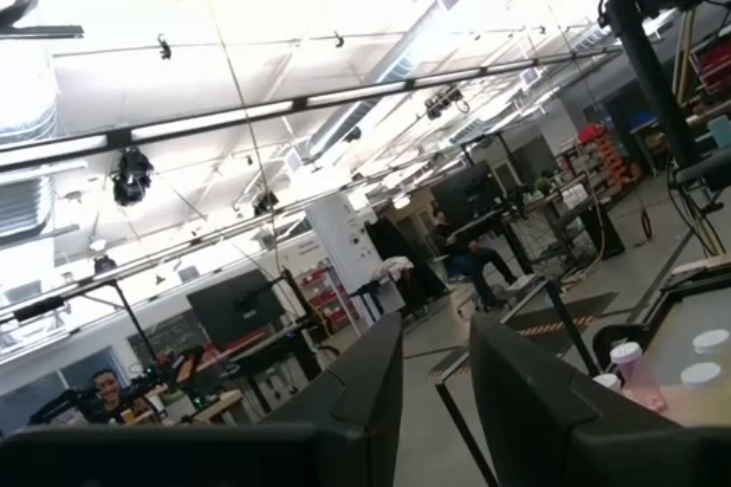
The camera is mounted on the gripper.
does the small pink bottle at 640,383 fall within 0.2m of gripper tips
Reply YES or NO.
NO
